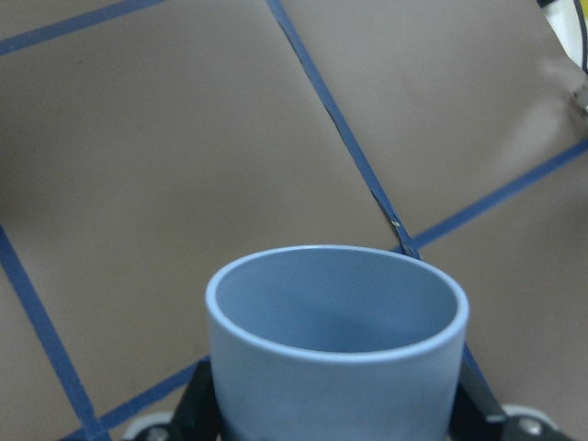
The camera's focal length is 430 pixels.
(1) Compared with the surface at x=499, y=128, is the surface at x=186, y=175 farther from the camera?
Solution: no
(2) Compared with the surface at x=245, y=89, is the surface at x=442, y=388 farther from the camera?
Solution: no
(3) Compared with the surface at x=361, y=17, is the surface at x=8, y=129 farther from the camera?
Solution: no
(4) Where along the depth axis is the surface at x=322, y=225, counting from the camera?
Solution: ~30.8 centimeters
